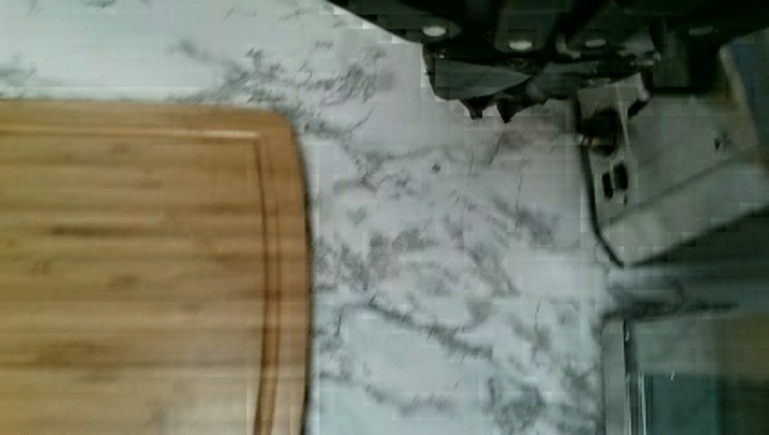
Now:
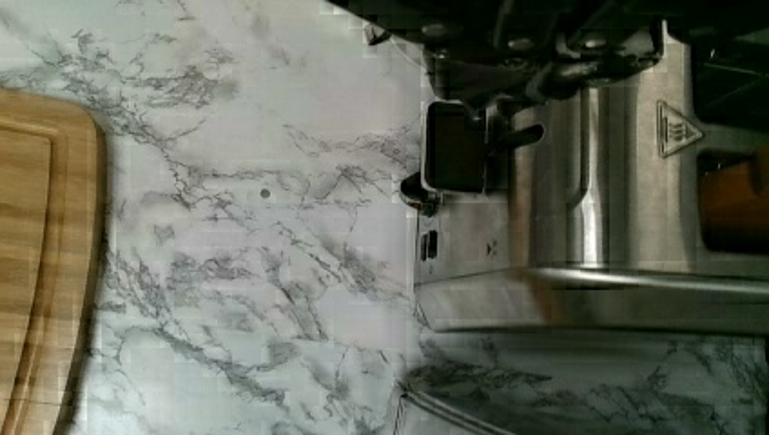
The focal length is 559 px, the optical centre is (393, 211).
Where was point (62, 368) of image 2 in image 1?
[300, 348]
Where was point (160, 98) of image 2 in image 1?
[331, 97]
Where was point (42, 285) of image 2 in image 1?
[269, 273]
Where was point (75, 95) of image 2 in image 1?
[259, 105]
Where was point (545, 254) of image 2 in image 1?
out of view
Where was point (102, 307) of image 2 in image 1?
[316, 290]
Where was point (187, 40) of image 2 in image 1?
[343, 44]
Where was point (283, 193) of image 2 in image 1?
[452, 164]
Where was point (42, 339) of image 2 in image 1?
[278, 323]
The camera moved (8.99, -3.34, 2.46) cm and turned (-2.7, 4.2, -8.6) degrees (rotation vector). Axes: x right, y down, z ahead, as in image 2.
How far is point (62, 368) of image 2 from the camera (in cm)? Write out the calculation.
In image 1: (300, 348)
Lens distortion: small
With the camera's turn undone = (300, 348) rotated by (2.7, -4.2, 8.6) degrees = (241, 304)
Parallax in x = 241 - 62 = 179 px
Pixels from centre = 241 - 393 = -152 px
Depth = (focal length × move right - pixels from centre × move ahead) / parallax = (559 × 8.99 - (-152) × 2.46) / 179 = (5025.41 - (-373.92)) / 179 = 5399.33 / 179 = 30.2 cm
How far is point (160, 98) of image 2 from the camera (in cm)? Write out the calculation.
In image 1: (331, 97)
Lens distortion: small
With the camera's turn undone = (331, 97) rotated by (2.7, -4.2, 8.6) degrees = (309, 57)
Parallax in x = 309 - 160 = 149 px
Pixels from centre = 309 - 393 = -84 px
Depth = (focal length × move right - pixels from centre × move ahead) / parallax = (559 × 8.99 - (-84) × 2.46) / 149 = (5025.41 - (-206.64)) / 149 = 5232.05 / 149 = 35.1 cm
